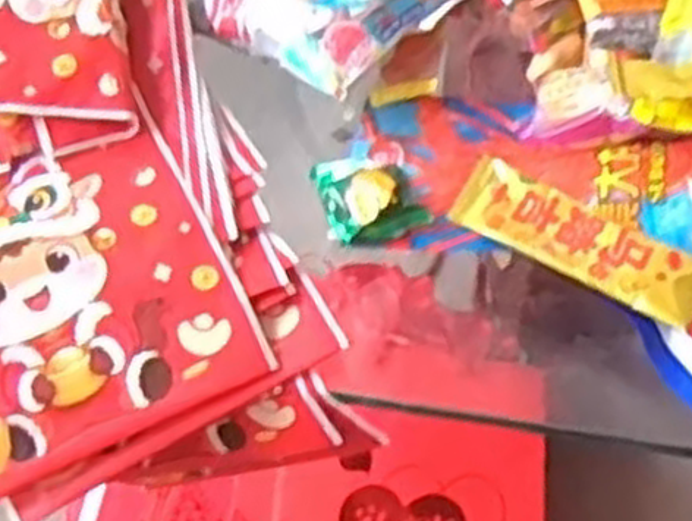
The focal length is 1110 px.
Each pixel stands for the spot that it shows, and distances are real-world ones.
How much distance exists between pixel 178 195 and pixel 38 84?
0.079 meters

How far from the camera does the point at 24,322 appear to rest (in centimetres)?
42.6

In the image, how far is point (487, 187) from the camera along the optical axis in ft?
1.489

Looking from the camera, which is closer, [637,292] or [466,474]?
[637,292]

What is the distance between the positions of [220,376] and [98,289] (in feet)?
0.192

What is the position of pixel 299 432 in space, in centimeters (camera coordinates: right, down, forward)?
(-1.9, 7.0, 45.1)

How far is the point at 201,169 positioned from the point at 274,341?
0.278 feet

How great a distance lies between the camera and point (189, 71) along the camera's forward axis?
49.4 centimetres

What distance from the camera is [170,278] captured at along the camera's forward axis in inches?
17.03

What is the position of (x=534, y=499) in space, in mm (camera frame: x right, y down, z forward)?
(131, 167, 776)

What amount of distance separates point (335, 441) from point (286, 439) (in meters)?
0.022

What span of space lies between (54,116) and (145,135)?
0.127 feet

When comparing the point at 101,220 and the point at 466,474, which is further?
the point at 466,474

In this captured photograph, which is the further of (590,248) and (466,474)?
(466,474)

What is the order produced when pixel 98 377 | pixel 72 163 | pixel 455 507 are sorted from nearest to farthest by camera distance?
pixel 98 377
pixel 72 163
pixel 455 507

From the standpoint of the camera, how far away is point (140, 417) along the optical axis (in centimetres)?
42.1

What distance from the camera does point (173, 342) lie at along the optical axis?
0.427m

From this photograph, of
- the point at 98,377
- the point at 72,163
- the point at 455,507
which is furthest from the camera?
the point at 455,507

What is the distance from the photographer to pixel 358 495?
77.0 cm

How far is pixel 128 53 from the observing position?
0.486m

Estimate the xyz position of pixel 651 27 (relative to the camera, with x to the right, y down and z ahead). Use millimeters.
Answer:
(135, -103, 497)

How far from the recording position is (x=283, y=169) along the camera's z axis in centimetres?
95.4

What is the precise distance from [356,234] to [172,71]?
115 millimetres
